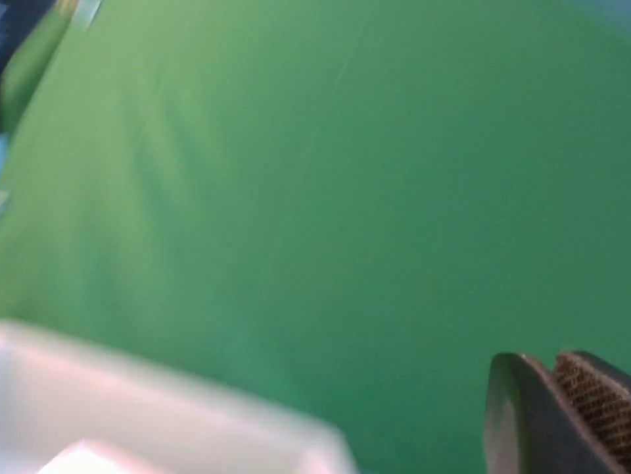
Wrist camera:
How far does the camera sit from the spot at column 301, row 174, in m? Approx. 0.664 m.
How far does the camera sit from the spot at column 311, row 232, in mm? Approx. 674 mm.
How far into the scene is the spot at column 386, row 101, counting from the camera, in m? Approx. 0.656 m.
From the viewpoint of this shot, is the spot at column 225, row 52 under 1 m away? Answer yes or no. Yes.
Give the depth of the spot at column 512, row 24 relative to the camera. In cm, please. Approx. 65.2 cm.
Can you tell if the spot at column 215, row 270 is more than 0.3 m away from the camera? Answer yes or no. Yes.
